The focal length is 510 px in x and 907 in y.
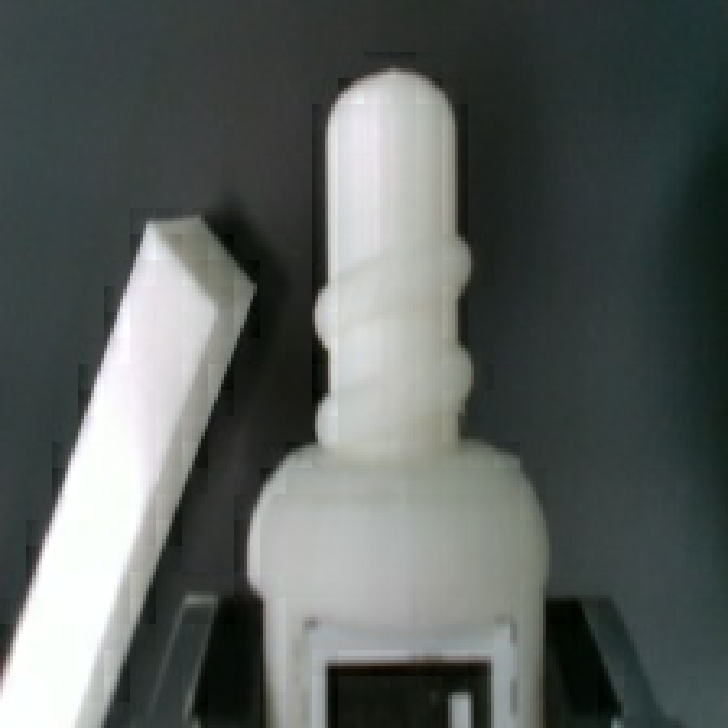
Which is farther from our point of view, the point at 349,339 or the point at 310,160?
the point at 310,160

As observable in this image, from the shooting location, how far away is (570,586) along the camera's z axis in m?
0.156

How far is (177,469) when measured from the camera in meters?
0.145

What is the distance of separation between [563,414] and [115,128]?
14.1 cm

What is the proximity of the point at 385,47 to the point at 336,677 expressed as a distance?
0.348ft

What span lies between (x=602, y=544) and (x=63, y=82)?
179mm

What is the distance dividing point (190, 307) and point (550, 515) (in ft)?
0.354

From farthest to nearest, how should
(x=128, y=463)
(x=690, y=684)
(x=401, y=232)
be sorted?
(x=690, y=684) → (x=128, y=463) → (x=401, y=232)

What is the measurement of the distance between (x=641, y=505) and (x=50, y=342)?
0.602ft

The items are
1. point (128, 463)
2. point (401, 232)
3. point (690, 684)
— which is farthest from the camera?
point (690, 684)

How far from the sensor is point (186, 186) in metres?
0.154

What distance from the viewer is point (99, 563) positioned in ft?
0.455

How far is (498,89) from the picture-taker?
5.61 inches

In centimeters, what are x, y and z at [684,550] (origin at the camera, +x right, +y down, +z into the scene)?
(9.3, 3.2, 15.1)

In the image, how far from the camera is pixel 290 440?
0.524 ft

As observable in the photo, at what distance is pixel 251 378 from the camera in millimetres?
159

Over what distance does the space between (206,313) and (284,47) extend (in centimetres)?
5.0

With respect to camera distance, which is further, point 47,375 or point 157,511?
point 47,375

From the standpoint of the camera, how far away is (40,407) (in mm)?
167

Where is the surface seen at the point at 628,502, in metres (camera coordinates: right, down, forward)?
(0.076, 0.024, 0.151)

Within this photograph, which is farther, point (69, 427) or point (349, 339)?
point (69, 427)

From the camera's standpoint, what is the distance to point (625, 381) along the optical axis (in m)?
0.148

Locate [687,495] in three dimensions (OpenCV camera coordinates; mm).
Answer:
(92, 22, 149)
